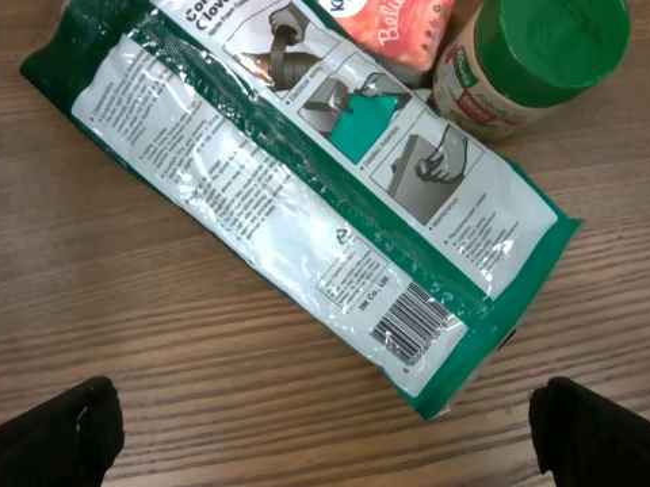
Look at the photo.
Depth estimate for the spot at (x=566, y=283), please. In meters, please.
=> Somewhere near 0.279 meters.
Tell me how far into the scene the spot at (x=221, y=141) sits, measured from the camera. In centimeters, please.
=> It's about 21.8 centimeters away.
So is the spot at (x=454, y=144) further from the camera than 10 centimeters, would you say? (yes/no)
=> yes
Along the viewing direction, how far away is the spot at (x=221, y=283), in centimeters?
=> The camera is 25.2 centimeters from the spot at (x=221, y=283).
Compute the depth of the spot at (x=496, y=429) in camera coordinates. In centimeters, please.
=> It's about 26.8 centimeters away.
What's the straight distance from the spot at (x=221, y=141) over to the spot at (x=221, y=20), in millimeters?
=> I'd say 57 millimeters.
